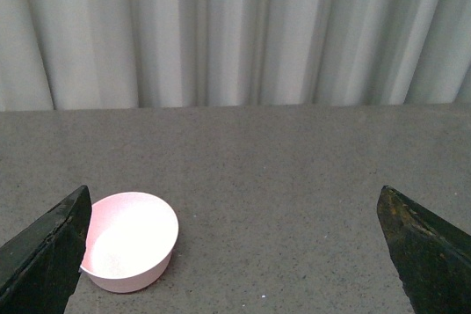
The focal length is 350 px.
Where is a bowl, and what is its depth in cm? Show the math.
Position in the image: (133, 230)
Edges: (121, 292), (140, 192)
Size in pixels = sqrt((140 - 121)^2 + (292 - 192)^2) = 102 px
Real size ≈ 12.0 cm
Distance from the camera = focal length * real size / size in pixels = 350 * 12.0 / 102 = 41.2 cm
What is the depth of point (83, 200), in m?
0.094
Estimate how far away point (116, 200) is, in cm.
44.5
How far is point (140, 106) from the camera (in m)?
0.763
